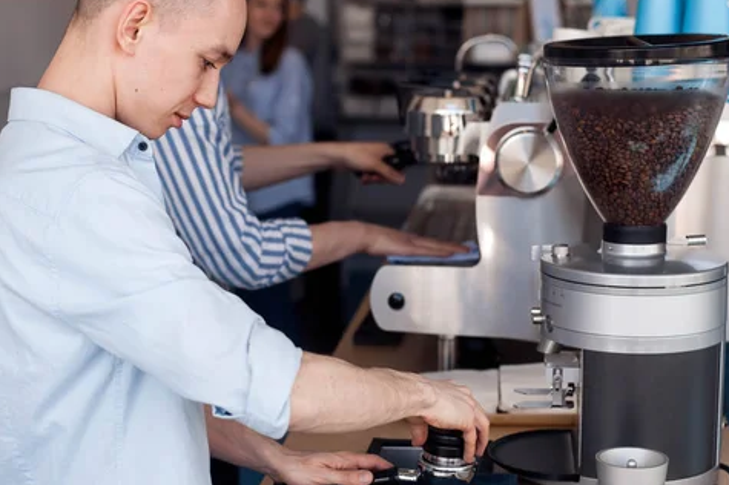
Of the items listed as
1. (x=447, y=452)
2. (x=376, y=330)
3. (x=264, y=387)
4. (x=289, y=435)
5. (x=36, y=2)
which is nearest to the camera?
(x=264, y=387)

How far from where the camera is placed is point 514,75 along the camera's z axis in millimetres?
3105

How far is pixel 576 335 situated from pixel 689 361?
152 millimetres

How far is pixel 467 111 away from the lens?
223cm

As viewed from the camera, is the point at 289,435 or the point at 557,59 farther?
the point at 289,435

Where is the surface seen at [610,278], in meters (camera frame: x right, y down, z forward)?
(0.32, 0.05, 1.59)

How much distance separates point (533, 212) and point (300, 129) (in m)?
3.82

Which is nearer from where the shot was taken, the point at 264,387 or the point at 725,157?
the point at 264,387

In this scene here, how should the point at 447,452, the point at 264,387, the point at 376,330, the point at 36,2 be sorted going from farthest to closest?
the point at 36,2 > the point at 376,330 > the point at 447,452 > the point at 264,387

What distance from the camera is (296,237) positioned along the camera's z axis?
2.32 meters

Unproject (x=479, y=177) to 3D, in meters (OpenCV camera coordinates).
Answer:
(0.20, -0.11, 2.10)

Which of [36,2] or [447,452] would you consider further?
[36,2]

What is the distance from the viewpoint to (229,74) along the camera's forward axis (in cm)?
583

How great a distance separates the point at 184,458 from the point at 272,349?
9.8 inches

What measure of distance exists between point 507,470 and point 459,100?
74 centimetres

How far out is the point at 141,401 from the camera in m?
1.43

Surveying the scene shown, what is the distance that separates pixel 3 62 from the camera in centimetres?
492

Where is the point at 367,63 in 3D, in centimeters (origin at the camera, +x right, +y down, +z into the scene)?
(2, -112, 767)

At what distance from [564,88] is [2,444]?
87cm

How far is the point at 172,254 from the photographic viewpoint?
1.28m

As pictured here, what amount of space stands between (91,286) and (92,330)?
0.19ft

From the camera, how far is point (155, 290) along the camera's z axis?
125 centimetres

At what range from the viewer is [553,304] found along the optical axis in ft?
5.48
